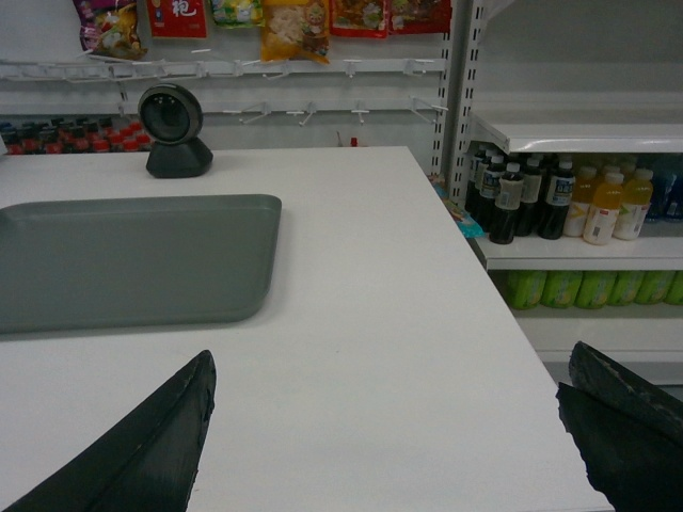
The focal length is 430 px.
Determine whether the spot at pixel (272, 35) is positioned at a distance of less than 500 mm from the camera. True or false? false
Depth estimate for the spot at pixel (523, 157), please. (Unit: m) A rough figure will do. 1.14 m
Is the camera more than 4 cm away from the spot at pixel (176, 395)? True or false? true
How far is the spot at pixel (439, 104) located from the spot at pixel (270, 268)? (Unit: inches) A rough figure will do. 39 in
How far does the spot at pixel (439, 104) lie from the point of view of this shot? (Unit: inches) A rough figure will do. 48 in
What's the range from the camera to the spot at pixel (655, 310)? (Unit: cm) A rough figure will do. 132 cm
